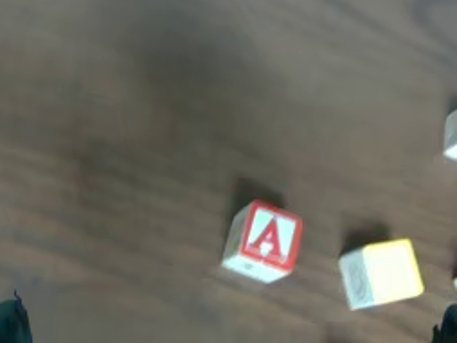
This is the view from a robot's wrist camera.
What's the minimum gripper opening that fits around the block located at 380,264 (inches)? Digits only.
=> 1.6
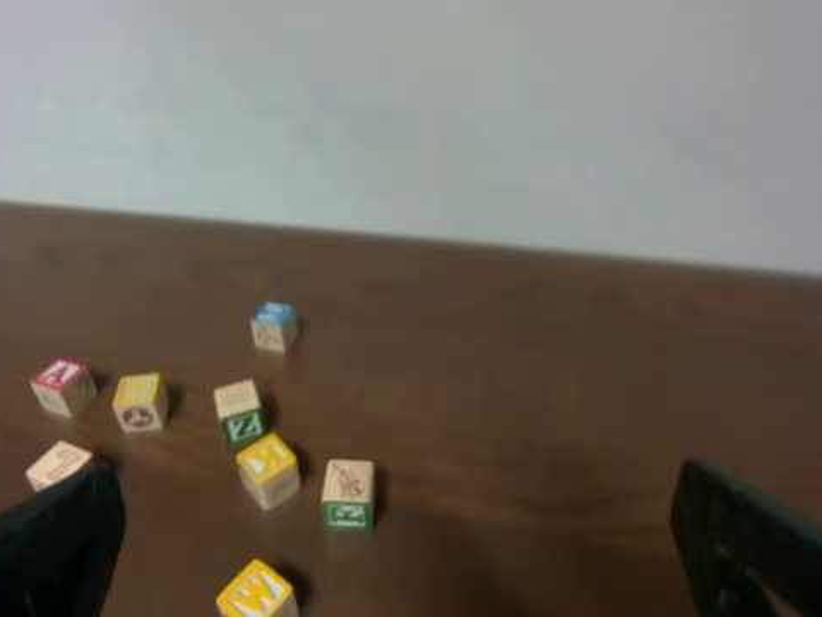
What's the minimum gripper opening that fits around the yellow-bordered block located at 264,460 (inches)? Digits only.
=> 1.5
